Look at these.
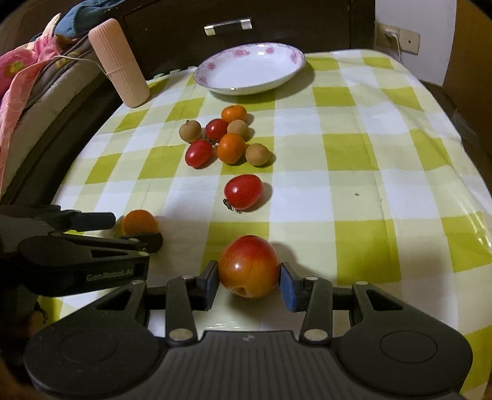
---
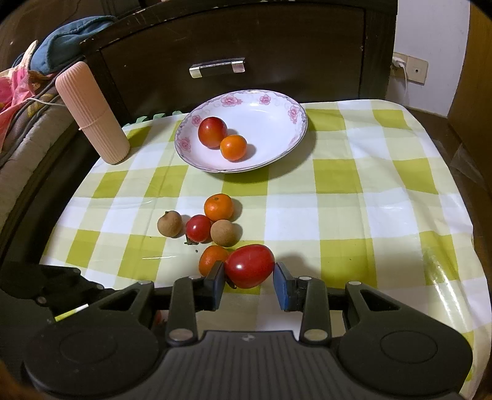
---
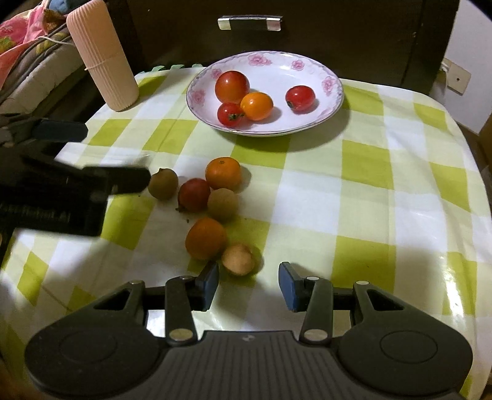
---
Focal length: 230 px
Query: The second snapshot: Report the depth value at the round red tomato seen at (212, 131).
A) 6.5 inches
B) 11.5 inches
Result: B)
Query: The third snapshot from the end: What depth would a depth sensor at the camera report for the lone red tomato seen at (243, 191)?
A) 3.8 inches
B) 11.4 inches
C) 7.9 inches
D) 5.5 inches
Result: C)
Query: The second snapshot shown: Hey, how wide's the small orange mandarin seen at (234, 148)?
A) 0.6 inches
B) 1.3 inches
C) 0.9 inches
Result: B)
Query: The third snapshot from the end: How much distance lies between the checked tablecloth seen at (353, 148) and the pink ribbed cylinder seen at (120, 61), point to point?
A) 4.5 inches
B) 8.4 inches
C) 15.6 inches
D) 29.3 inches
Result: C)
